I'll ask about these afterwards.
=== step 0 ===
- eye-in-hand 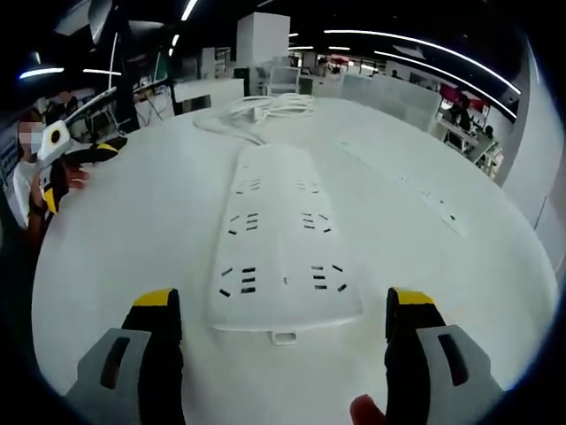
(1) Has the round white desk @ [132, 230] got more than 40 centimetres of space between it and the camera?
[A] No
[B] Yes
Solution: A
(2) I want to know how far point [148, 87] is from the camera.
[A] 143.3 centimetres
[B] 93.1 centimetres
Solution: B
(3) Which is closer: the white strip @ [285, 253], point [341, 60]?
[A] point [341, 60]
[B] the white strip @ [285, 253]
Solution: B
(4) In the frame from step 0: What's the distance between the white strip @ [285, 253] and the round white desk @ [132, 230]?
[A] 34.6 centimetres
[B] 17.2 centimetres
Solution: B
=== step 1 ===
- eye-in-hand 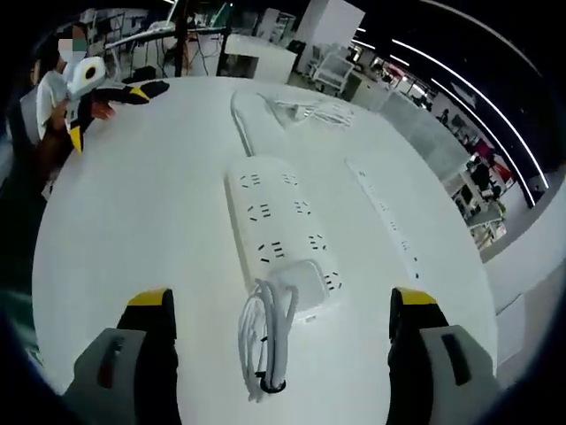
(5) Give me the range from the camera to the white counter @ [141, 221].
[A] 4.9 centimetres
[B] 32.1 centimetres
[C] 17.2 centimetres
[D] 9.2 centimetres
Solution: C
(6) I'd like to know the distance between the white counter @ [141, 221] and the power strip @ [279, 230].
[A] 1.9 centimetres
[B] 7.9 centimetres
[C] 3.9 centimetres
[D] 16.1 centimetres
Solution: D
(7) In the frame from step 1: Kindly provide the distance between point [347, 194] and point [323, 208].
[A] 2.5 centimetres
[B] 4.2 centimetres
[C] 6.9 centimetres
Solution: C
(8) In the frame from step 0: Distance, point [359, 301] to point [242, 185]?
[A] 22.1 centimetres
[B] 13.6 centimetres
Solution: B
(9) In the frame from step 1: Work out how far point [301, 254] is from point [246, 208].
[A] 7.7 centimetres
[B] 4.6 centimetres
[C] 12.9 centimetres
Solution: A
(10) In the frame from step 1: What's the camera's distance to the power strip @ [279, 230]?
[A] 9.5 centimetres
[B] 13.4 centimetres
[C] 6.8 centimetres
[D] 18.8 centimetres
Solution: D
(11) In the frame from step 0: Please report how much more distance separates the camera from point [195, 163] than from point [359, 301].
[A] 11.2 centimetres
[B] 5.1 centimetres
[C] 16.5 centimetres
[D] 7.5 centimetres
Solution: C
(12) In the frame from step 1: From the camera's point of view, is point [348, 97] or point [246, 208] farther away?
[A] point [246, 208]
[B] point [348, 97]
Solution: B
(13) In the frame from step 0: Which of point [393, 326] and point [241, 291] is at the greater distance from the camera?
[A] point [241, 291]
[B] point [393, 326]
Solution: A
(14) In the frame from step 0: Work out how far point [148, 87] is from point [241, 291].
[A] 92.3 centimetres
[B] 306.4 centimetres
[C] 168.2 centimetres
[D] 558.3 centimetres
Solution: C
